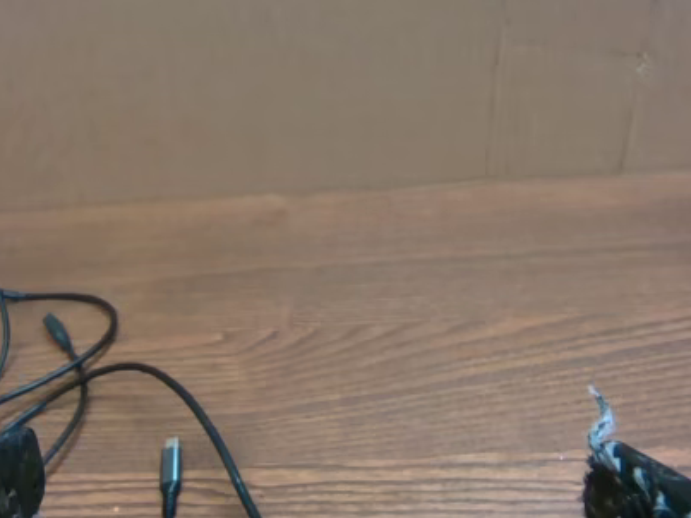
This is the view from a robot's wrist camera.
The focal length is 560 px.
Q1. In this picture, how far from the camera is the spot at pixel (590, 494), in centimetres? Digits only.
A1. 9.6

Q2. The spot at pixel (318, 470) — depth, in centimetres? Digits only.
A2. 29.6

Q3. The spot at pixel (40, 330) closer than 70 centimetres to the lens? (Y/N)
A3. Y.

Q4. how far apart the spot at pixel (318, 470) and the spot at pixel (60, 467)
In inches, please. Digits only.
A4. 5.7

